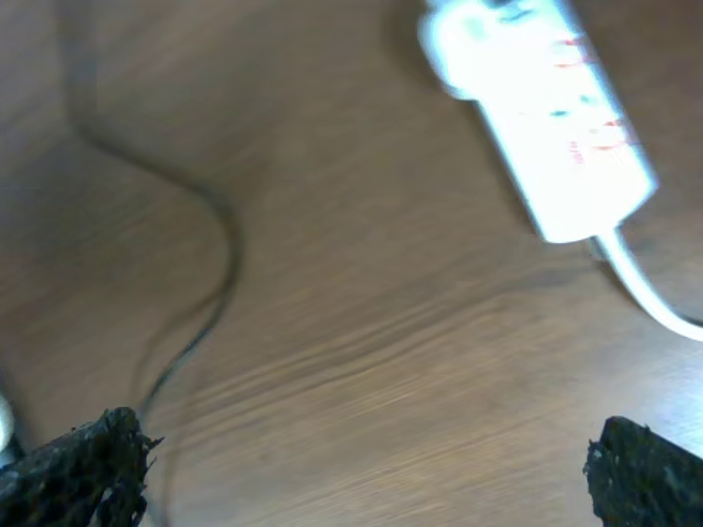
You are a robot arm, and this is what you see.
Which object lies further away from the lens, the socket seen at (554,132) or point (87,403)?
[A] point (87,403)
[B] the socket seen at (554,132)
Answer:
[A]
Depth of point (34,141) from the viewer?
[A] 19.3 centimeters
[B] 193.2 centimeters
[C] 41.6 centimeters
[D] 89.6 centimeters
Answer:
[C]
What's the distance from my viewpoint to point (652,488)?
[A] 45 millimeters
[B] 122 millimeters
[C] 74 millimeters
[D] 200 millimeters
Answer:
[C]
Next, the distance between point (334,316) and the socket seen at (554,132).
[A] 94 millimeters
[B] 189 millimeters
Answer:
[B]
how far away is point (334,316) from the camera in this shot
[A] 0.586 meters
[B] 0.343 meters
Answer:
[B]
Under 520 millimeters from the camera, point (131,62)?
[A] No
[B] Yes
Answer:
[B]
